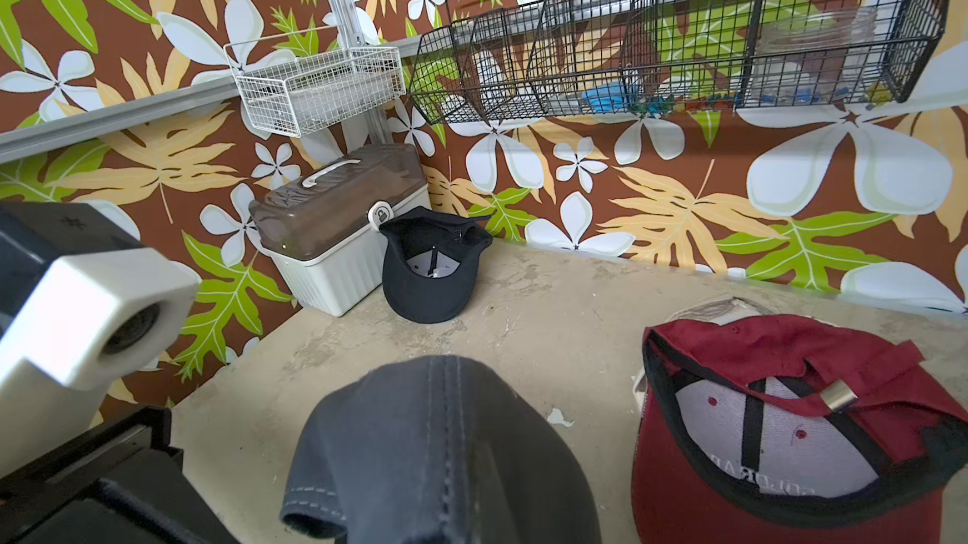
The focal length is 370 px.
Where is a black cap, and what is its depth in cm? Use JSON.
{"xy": [437, 244], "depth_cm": 79.3}
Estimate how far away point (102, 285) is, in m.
0.095
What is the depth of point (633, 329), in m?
0.541
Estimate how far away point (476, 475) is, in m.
0.084
